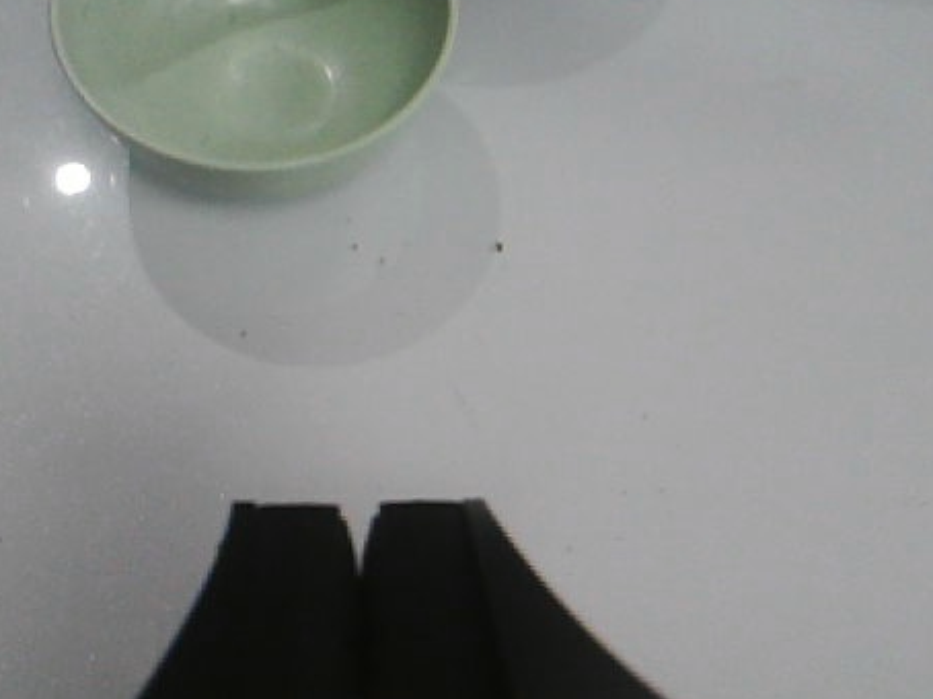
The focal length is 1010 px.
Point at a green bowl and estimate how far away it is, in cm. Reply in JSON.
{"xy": [253, 15], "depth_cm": 41.8}
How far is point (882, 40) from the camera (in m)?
0.422
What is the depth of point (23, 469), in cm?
33.3
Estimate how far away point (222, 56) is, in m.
0.408
